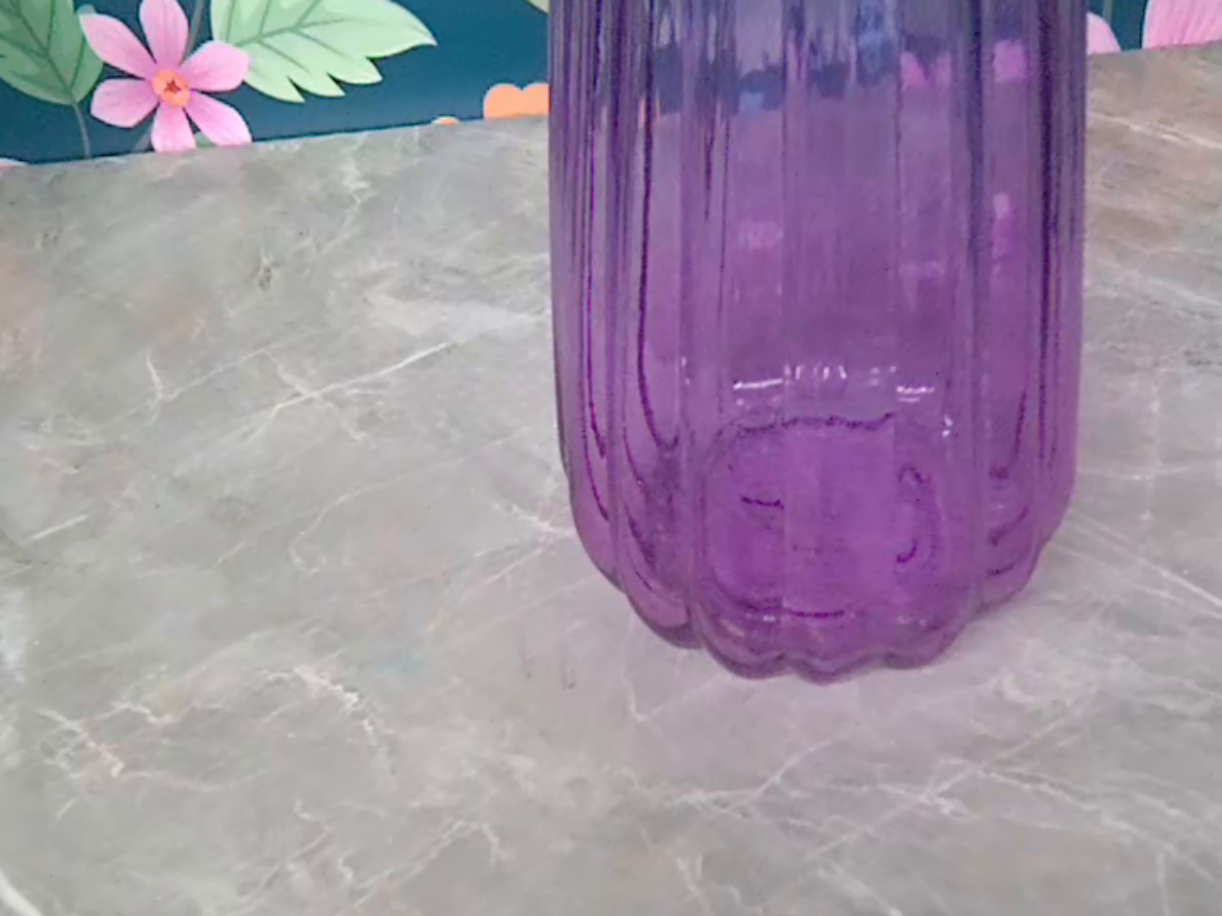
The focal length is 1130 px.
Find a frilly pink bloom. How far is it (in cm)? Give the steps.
Position in the image: (162, 84)
Edges: (114, 76), (247, 61)
Size in the image = sqrt((247 - 114)^2 + (76 - 61)^2) = 134 px
Real size: about 4.9 cm
Depth = focal length * real size / size in the image = 1130 * 4.9 / 134 = 41.3 cm
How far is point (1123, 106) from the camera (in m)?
0.386
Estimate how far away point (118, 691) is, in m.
0.252
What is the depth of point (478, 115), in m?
0.417
